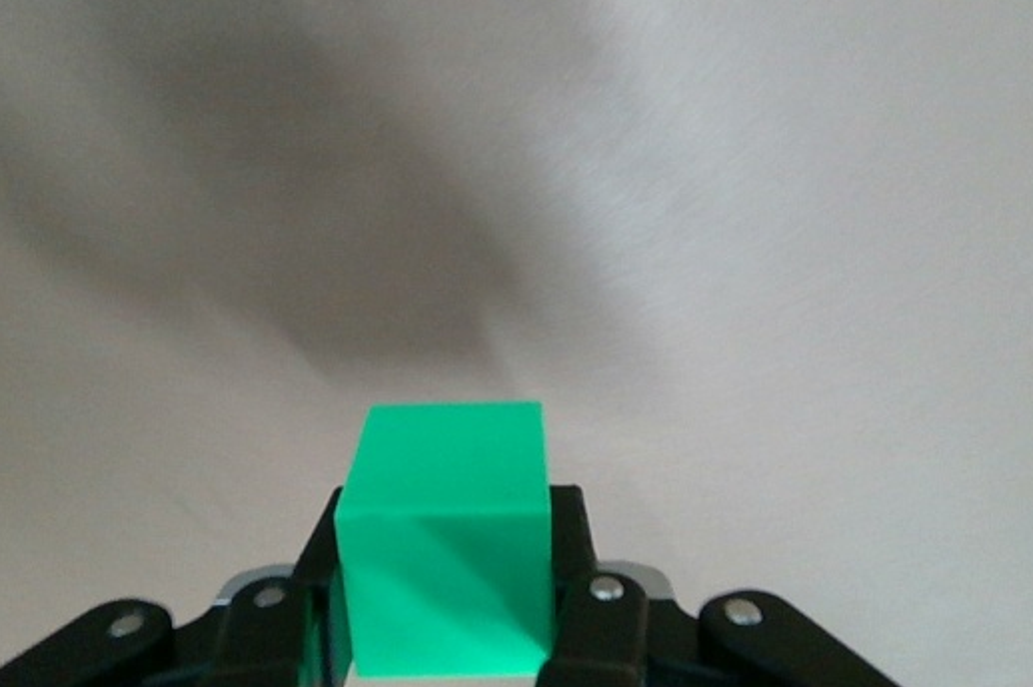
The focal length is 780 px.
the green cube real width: 35 mm
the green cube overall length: 50 mm
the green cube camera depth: 126 mm
